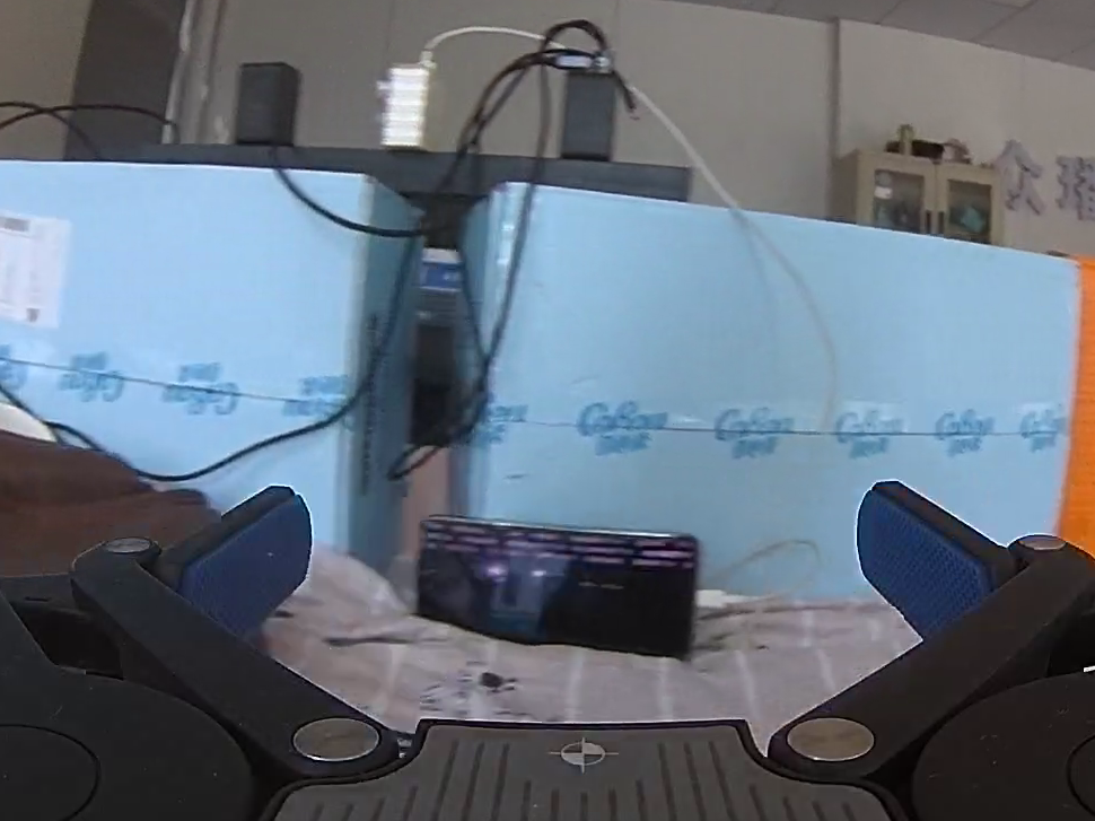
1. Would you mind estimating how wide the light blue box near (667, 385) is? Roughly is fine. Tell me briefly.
That'd be about 24 centimeters.
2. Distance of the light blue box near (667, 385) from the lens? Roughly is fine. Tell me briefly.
Close to 50 centimeters.
